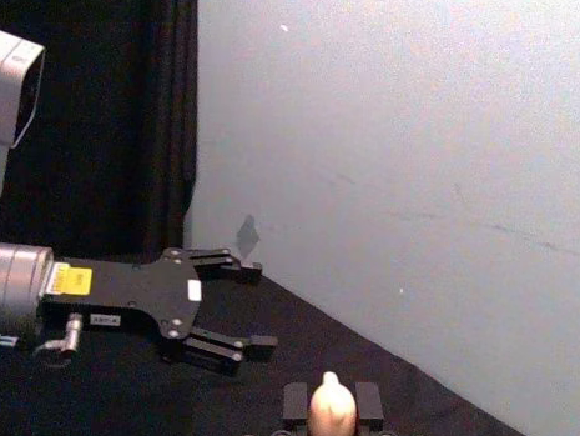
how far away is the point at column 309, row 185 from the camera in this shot about 0.684 metres
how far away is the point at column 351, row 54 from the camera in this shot about 0.610 metres
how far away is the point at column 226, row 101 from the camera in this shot about 0.855 metres
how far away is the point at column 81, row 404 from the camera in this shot about 0.416 metres
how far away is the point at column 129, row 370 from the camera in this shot about 0.475 metres
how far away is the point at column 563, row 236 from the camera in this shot about 0.411 metres
